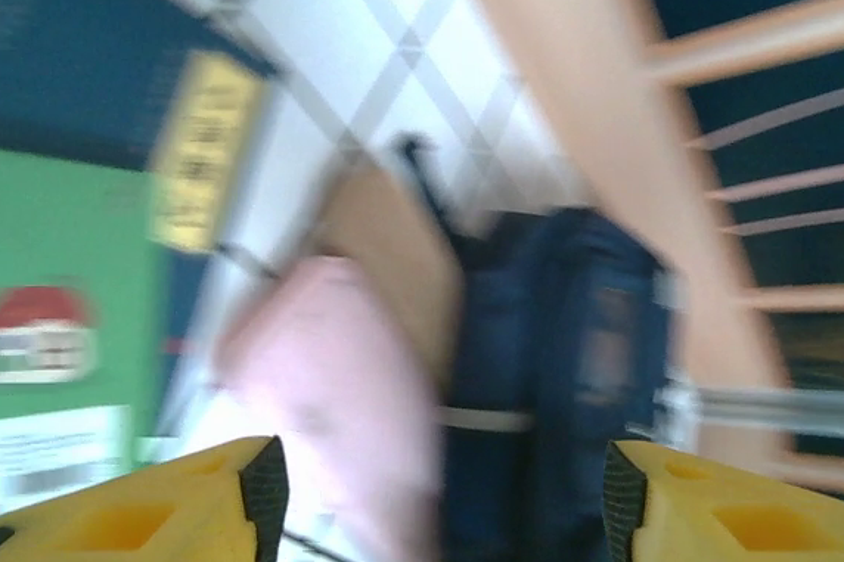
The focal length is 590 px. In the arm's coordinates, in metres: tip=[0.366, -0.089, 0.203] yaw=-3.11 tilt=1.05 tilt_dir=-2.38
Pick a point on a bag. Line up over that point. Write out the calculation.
Bag: at (561, 354)
Spot straight below the gripper: (45, 404)
Gap right in the image ~ 0.254 m
Gap up in the image ~ 0.015 m
Image right, in the arm's axes = (cos(yaw), sin(yaw)) = (cos(-3.11), sin(-3.11)) = (-1.000, -0.032)
Image up, in the arm's axes = (-sin(yaw), cos(yaw)) = (0.032, -1.000)
Move = gap right * image right + gap up * image up = 0.254 * (-1.000, -0.032) + 0.015 * (0.032, -1.000) = (-0.254, -0.023) m
Goal = tip + move = (0.366, -0.089) + (-0.254, -0.023) = (0.112, -0.112) m
Length of the move = sqrt((-0.254)**2 + (-0.023)**2) = 0.255 m
Already lined up (within 0.02 m)? 0.255 >= 0.02, so no
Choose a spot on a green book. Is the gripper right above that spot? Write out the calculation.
Green book: at (62, 258)
Spot straight below the gripper: (45, 404)
Gap right in the image ~ 0.000 m
Gap up in the image ~ 0.049 m
Image right, in the arm's axes = (cos(yaw), sin(yaw)) = (cos(-3.11), sin(-3.11)) = (-1.000, -0.032)
Image up, in the arm's axes = (-sin(yaw), cos(yaw)) = (0.032, -1.000)
Move = gap right * image right + gap up * image up = 0.000 * (-1.000, -0.032) + 0.049 * (0.032, -1.000) = (0.002, -0.049) m
Goal = tip + move = (0.366, -0.089) + (0.002, -0.049) = (0.368, -0.138) m
Length of the move = sqrt(0.002**2 + (-0.049)**2) = 0.049 m
Lined up (within 0.02 m)? 0.049 >= 0.02, so no
